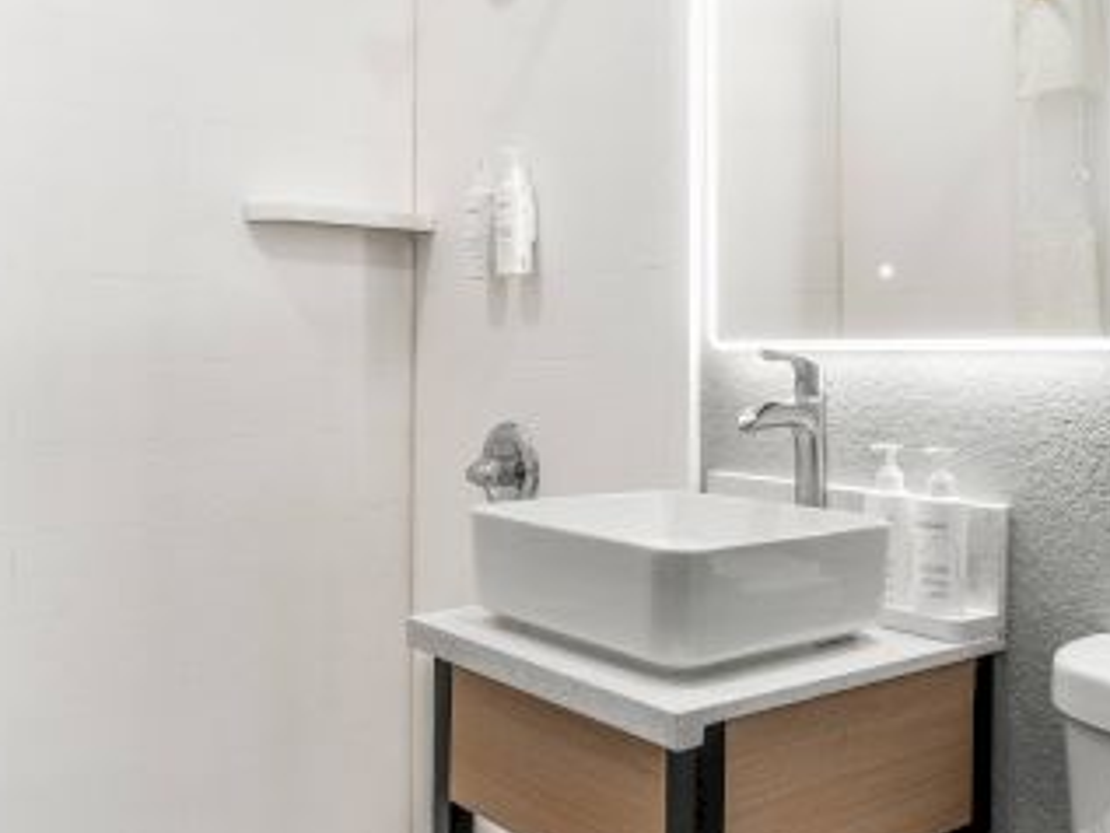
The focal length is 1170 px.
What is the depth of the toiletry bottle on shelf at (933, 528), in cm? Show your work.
Edges: (936, 446), (936, 611)
True size ≈ 18.5 cm
Size in pixels = 611 - 446 = 165 px
Distance from the camera = focal length · true size / size in pixels = 1170 · 18.5 / 165 = 131.2 cm
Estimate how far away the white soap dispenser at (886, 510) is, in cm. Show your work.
Edges: (882, 442), (890, 606)
True size ≈ 19.3 cm
Size in pixels = √((890 - 882)² + (606 - 442)²) = 164 px
Distance from the camera = focal length · true size / size in pixels = 1170 · 19.3 / 164 = 137.7 cm
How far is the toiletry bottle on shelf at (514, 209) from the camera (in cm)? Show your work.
Edges: (514, 152), (514, 281)
True size ≈ 21.5 cm
Size in pixels = 281 - 152 = 129 px
Distance from the camera = focal length · true size / size in pixels = 1170 · 21.5 / 129 = 195.0 cm
